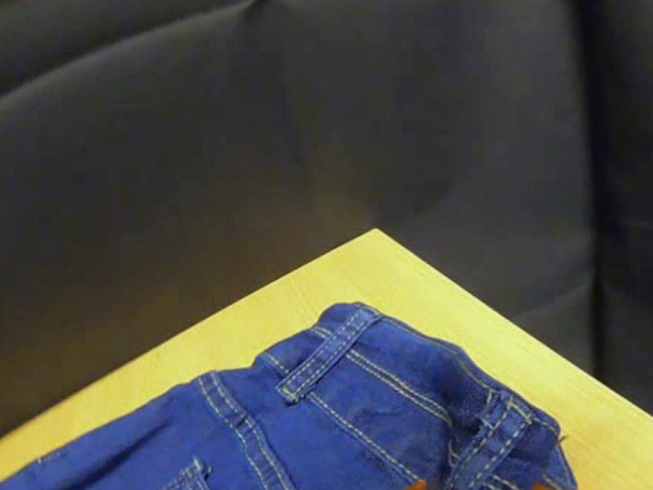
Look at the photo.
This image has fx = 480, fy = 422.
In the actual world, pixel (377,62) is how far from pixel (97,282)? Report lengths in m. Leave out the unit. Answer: 0.257
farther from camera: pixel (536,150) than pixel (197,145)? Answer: Yes.
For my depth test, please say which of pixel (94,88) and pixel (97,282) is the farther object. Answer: pixel (97,282)
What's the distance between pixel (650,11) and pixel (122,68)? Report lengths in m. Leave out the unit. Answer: 0.407
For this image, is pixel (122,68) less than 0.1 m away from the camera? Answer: No.
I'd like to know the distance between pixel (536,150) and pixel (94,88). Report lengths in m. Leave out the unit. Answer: 0.367
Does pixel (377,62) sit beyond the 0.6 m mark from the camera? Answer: No.
